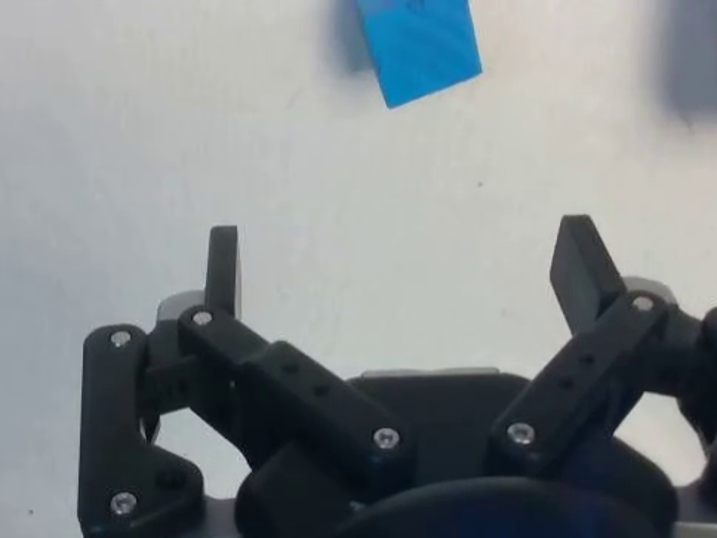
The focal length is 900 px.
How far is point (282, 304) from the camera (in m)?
0.591
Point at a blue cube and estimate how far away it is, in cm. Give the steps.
Location: (421, 51)
Opposite edges: (369, 55), (475, 32)
Size in the image = √((475 - 369)² + (55 - 32)²) = 108 px
Physical size ≈ 5.0 cm
Distance = focal length · physical size / size in the image = 900 · 5.0 / 108 = 41.7 cm
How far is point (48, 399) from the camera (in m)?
0.632
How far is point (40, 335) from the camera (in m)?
0.594
